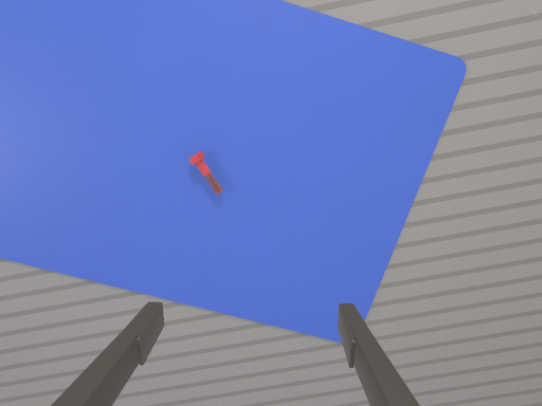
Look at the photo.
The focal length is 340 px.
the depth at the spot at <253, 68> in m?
0.288 m
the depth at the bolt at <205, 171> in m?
0.301 m
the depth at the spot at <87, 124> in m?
0.300 m
